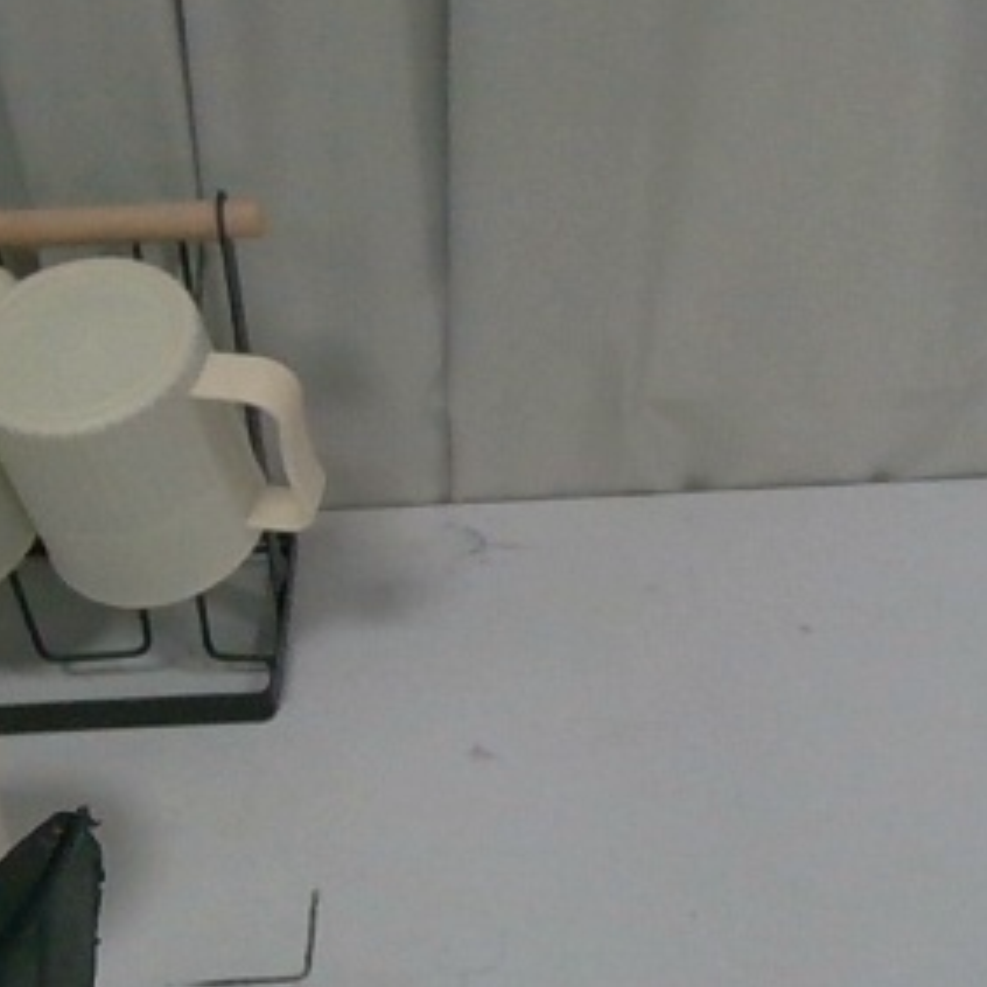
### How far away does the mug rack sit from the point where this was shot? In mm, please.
533 millimetres

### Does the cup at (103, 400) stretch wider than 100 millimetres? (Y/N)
N

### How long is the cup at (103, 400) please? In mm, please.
118 millimetres

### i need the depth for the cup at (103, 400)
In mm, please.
420 millimetres

